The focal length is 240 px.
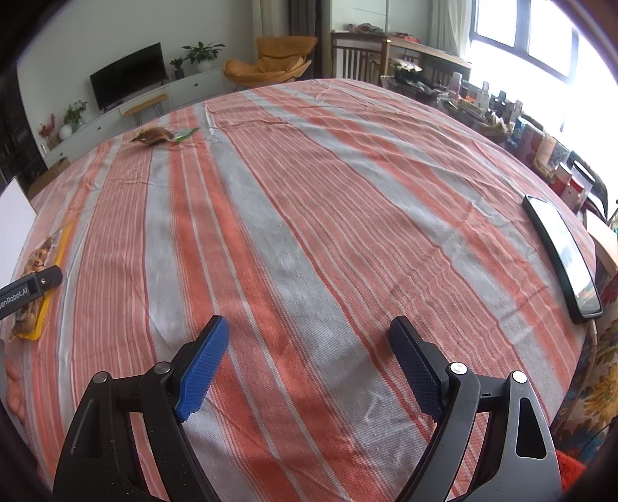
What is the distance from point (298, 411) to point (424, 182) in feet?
0.687

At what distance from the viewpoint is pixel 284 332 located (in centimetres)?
11.8

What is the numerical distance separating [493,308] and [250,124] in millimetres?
338

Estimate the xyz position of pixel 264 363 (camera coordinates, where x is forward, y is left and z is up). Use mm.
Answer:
(107, 20, -52)

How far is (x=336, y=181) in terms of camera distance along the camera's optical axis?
19.6 cm

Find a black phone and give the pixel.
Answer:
(560, 258)

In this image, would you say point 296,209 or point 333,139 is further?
point 333,139

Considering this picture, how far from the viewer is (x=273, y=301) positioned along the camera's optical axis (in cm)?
12.9

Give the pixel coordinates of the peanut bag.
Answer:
[38,262]

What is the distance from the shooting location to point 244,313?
4.90 inches

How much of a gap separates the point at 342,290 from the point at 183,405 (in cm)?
9.9

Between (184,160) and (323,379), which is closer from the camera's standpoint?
(323,379)

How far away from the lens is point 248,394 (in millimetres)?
97

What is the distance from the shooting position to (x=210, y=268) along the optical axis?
143 mm

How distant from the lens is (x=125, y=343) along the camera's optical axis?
0.109 metres

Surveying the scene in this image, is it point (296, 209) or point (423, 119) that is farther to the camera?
point (423, 119)

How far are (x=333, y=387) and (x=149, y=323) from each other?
0.365 feet

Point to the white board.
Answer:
[12,216]

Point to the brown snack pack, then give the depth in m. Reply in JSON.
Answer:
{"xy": [154, 135], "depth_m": 0.272}

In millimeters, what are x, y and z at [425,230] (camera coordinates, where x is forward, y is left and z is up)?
(158, -88, 19)

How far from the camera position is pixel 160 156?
25.3cm
